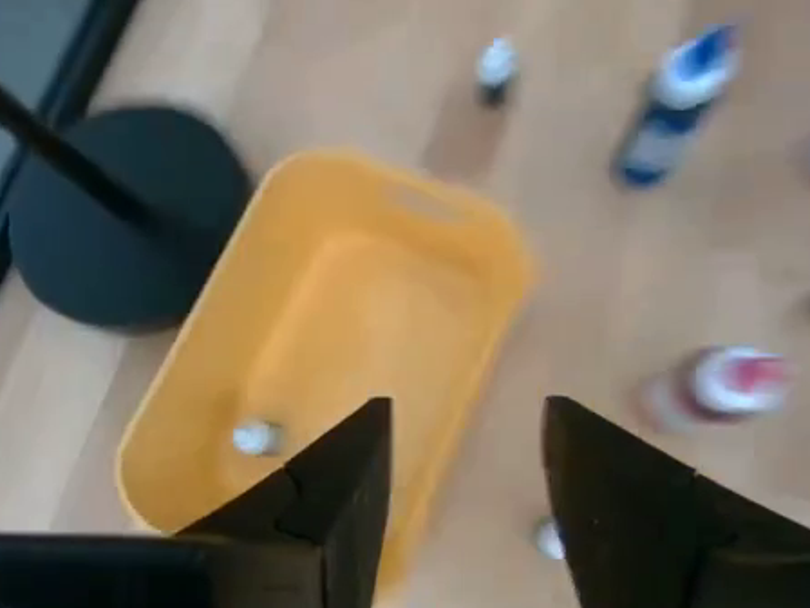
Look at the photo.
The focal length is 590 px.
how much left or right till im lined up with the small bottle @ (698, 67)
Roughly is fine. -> 5 inches right
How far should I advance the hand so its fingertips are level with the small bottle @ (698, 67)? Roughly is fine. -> Around 8 inches
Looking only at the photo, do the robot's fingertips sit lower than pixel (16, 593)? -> No
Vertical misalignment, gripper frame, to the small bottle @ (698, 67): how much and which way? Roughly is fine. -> 3 inches up
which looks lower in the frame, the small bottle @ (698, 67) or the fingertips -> The fingertips
